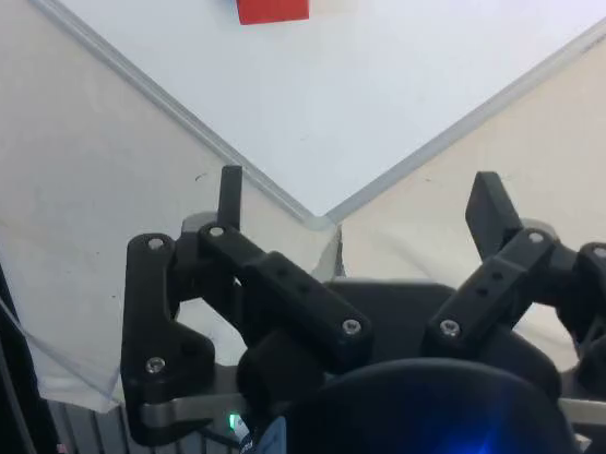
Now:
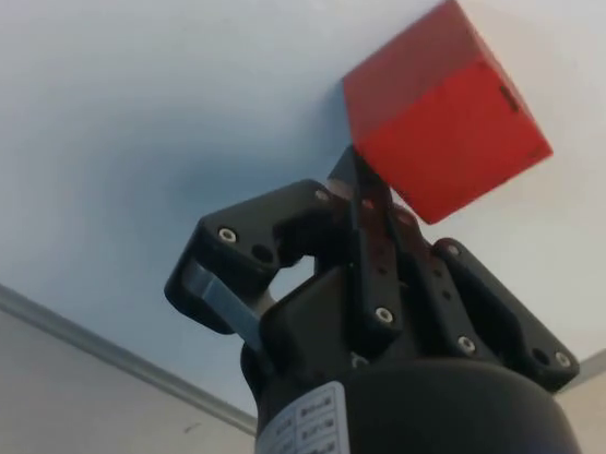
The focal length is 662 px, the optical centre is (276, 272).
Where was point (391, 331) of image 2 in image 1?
moved
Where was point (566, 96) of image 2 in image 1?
out of view
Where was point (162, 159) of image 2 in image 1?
out of view
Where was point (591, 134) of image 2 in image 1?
out of view
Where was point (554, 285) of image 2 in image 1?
[441, 45]
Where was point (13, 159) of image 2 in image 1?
out of view
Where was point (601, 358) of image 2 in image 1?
[474, 113]
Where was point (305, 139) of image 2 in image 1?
out of view
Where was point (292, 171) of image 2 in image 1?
out of view
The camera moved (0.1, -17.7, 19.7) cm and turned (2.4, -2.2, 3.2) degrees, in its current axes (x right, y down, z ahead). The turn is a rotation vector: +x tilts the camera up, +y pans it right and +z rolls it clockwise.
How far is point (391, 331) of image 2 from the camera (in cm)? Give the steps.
Same point in image 1: it moved, so can't triangulate
Depth ≈ 14.5 cm
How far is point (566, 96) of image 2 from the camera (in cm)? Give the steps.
Same point in image 1: out of view, so can't triangulate
Depth ≈ 27.4 cm
